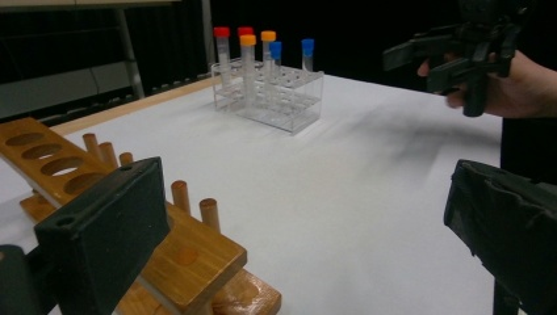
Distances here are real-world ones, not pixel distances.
### Judging from the image, how far is pixel (440, 260) from pixel (41, 142)?
310 millimeters.

### From where this photo was taken, how far away is pixel (17, 51)?
1451 millimeters.

### What depth does the camera see pixel (70, 159) at?
187 millimeters.

### Report the depth value at pixel (41, 142).
201 millimeters.

### Say which is more distant from the camera: pixel (124, 43) or pixel (440, 260).
Pixel (124, 43).

